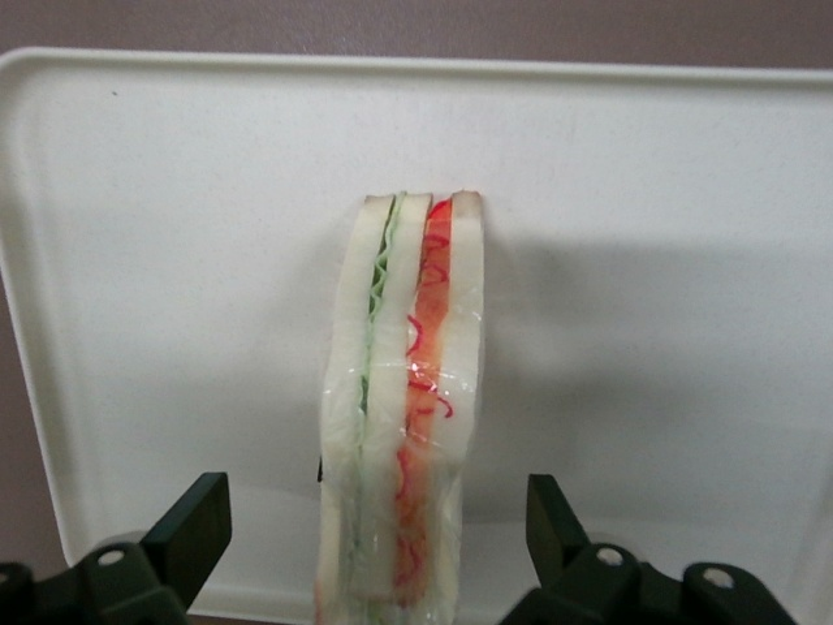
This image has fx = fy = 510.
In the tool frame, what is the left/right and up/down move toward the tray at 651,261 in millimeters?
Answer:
Right 105 mm, up 68 mm
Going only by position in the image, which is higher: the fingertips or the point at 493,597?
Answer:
The fingertips
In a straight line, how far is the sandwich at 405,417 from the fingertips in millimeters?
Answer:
37 mm
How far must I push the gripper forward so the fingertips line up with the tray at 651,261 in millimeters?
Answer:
49 mm
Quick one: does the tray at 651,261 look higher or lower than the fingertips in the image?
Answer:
Higher
